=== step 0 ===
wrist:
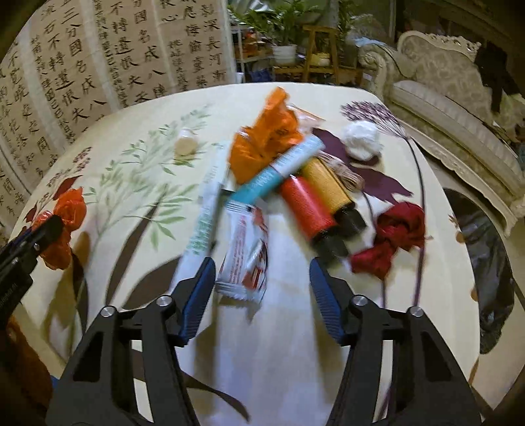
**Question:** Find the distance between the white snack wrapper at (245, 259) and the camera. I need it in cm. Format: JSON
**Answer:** {"estimate_cm": 12.0}

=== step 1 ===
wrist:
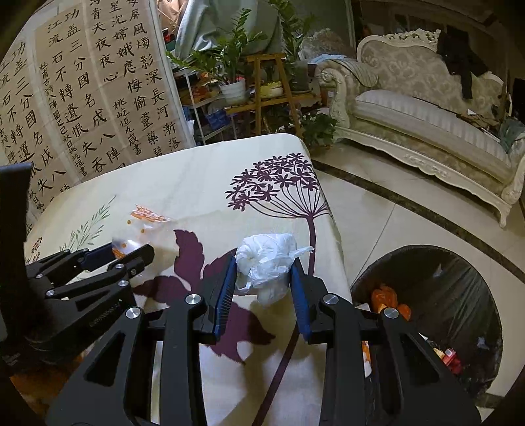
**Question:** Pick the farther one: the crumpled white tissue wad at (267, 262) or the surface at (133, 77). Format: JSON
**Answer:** {"estimate": "surface at (133, 77)"}

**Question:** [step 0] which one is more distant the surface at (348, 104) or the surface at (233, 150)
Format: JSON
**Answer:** {"estimate": "surface at (348, 104)"}

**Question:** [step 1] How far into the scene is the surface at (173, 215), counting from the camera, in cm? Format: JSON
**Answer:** {"estimate_cm": 22.6}

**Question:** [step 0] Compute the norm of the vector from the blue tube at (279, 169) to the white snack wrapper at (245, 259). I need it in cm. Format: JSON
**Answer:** {"estimate_cm": 7.7}

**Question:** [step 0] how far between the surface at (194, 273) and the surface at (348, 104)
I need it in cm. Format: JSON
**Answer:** {"estimate_cm": 33.2}

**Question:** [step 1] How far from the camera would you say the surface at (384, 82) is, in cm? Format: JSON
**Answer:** {"estimate_cm": 129.3}

